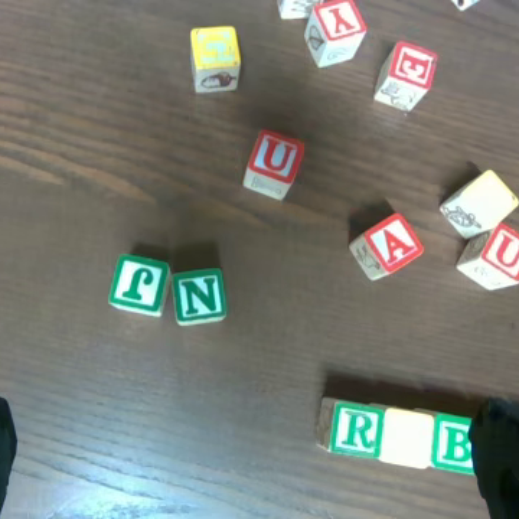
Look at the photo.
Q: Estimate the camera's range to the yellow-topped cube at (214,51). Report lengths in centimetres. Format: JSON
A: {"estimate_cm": 30.6}
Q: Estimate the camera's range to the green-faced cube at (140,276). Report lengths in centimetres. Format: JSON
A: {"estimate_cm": 27.3}
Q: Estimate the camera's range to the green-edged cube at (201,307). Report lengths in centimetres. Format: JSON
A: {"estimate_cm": 27.2}
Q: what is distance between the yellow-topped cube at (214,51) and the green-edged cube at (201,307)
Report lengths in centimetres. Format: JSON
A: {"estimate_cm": 16.8}
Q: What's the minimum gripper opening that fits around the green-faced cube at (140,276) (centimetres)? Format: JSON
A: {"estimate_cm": 3.1}
